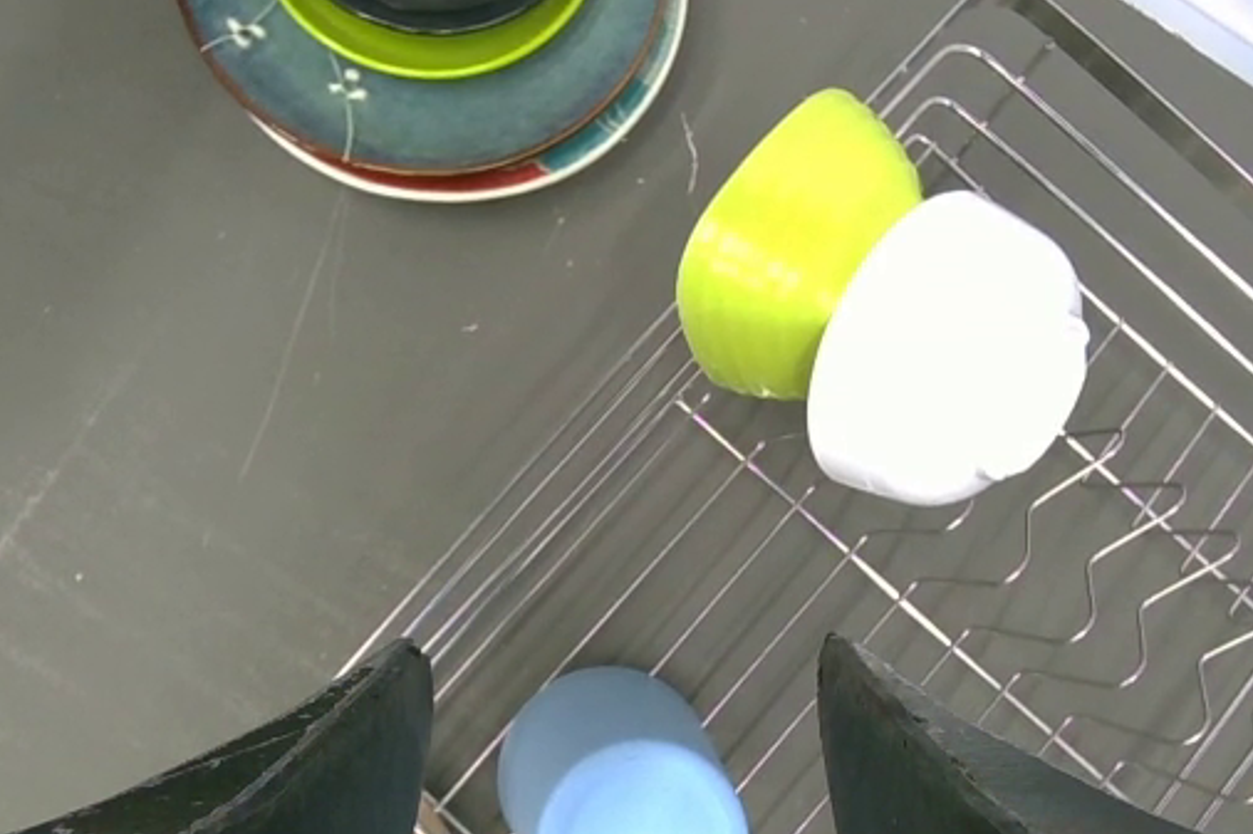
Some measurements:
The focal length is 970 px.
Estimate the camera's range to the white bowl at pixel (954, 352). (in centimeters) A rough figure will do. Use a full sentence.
Relative to the camera, the white bowl at pixel (954, 352) sits at a depth of 30cm.
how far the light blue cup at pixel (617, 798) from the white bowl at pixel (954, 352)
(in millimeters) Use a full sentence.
The actual distance between the light blue cup at pixel (617, 798) and the white bowl at pixel (954, 352) is close to 169mm.
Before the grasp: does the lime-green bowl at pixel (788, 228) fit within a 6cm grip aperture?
Yes
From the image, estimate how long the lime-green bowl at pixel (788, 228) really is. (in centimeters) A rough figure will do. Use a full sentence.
The longest side of the lime-green bowl at pixel (788, 228) is approximately 10cm.
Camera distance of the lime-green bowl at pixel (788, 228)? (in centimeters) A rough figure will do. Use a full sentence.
The range from the camera to the lime-green bowl at pixel (788, 228) is 31cm.
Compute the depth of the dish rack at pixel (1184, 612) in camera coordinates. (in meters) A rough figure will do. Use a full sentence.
The dish rack at pixel (1184, 612) lies at roughly 0.45m from the camera.
